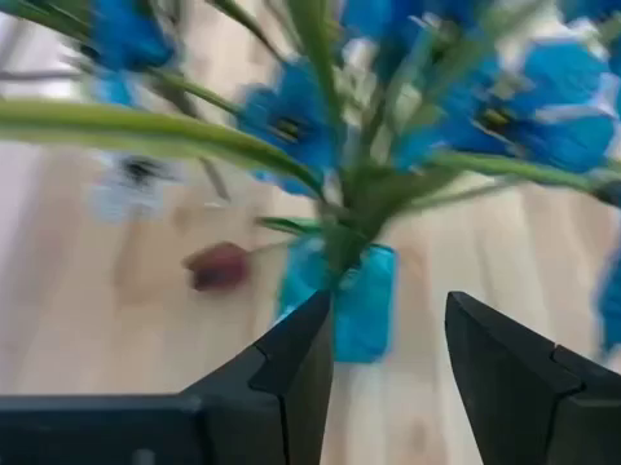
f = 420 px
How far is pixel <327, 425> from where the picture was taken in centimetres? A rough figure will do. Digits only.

31

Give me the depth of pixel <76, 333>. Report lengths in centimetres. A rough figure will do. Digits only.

35

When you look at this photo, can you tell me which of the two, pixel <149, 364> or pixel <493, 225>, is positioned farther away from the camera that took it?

pixel <493, 225>

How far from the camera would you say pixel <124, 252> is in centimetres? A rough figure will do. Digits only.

40

